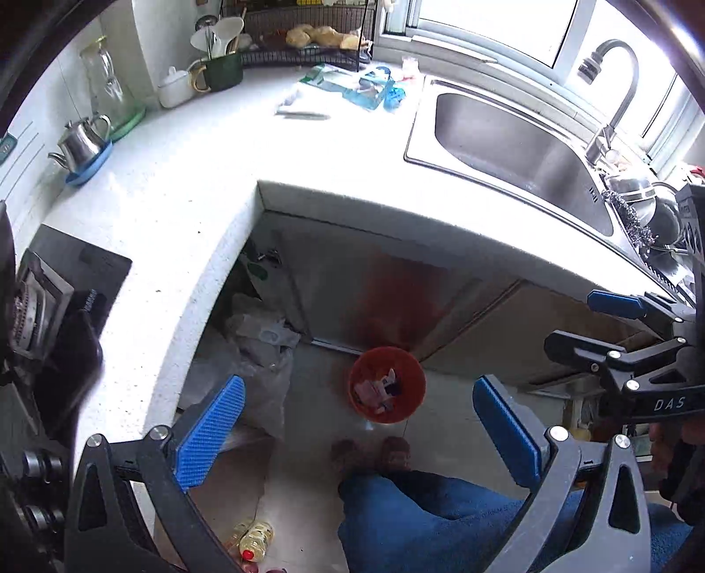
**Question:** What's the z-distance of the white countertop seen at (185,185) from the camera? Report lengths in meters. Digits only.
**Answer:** 0.267

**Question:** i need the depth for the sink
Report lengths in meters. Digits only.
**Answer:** 0.513

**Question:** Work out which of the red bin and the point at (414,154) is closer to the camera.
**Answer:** point at (414,154)

